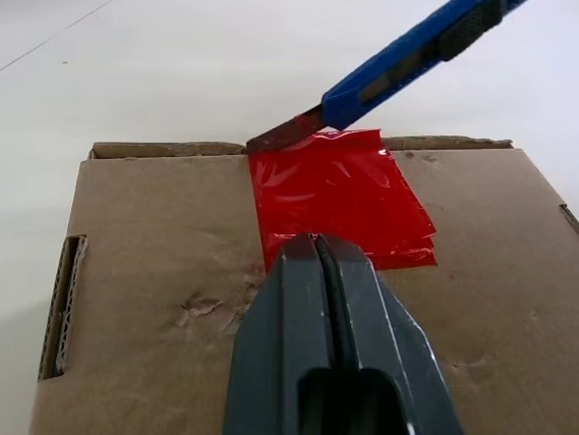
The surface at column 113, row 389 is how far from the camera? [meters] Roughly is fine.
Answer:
approx. 0.08 meters
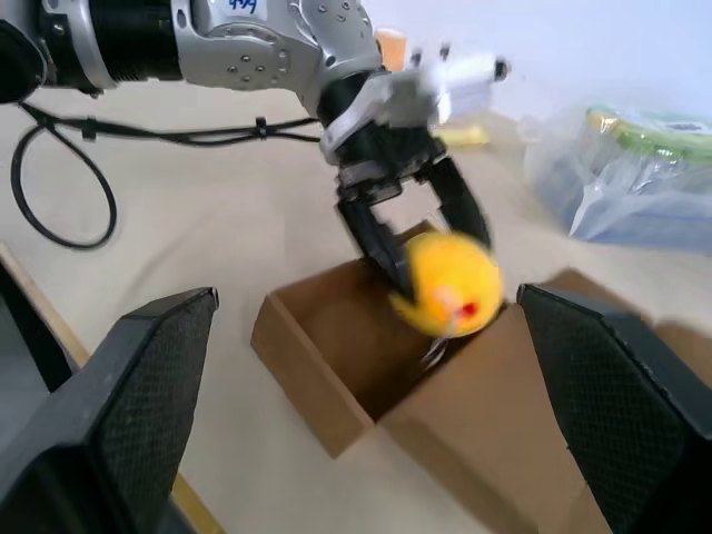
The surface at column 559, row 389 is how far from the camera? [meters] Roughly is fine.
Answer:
approx. 0.09 meters
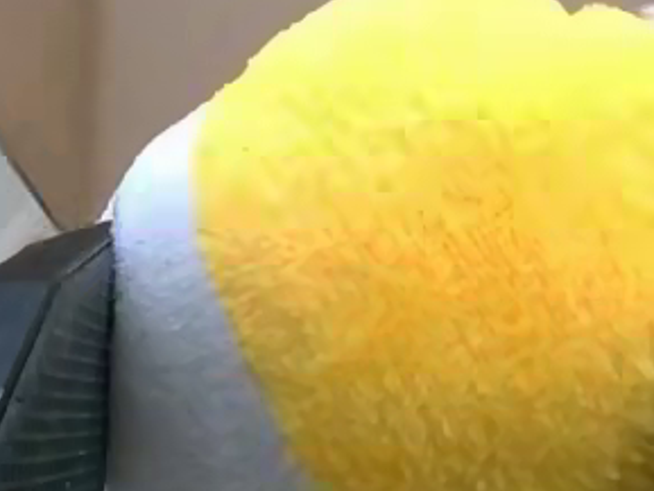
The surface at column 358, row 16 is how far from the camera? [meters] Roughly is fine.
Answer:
approx. 0.09 meters
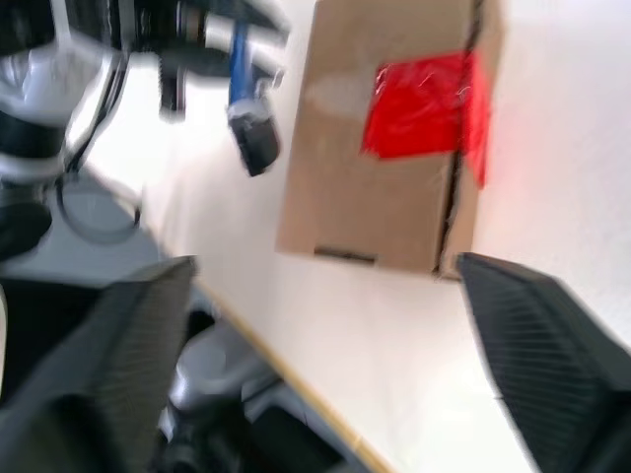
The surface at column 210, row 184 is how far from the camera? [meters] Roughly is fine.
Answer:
approx. 0.37 meters
